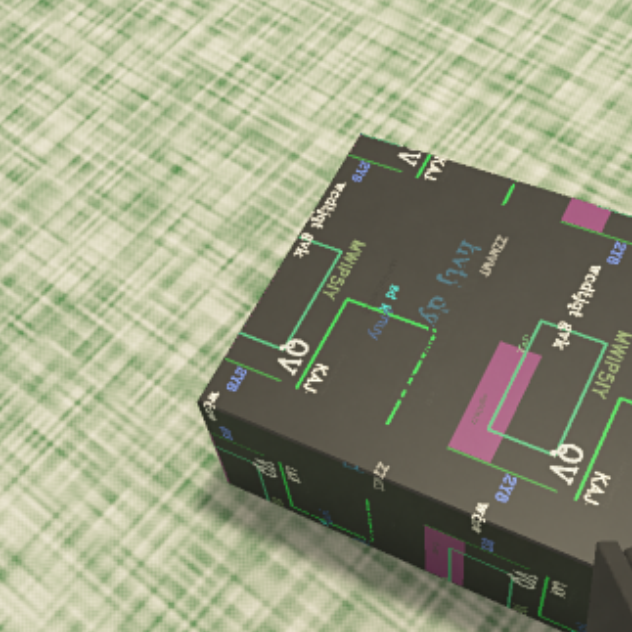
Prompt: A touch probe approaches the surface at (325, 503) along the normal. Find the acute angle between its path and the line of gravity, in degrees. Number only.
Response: 90

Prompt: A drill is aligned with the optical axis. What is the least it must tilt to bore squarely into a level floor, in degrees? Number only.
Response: 33

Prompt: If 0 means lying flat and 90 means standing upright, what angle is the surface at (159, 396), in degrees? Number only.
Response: 0

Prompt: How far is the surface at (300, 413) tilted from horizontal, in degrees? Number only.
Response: 0

